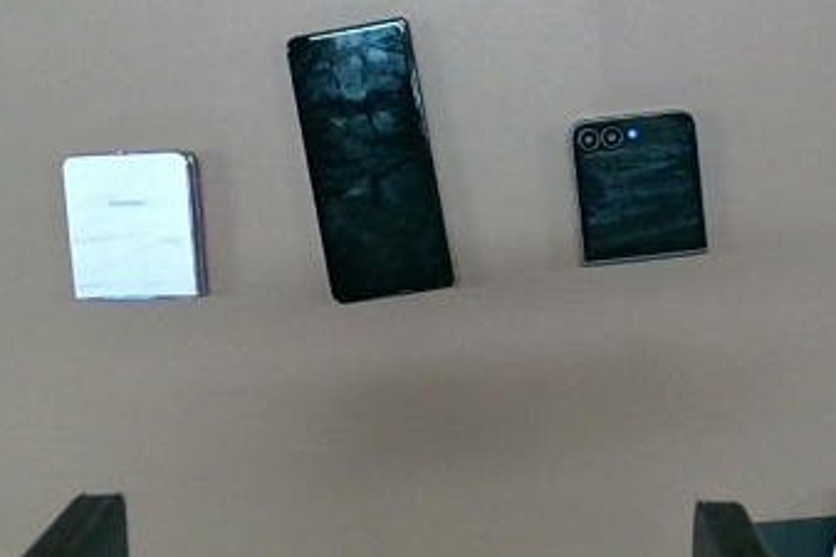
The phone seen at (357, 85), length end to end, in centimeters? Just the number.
15.4
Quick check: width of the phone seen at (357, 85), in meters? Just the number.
0.068
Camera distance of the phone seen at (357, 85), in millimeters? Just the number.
543
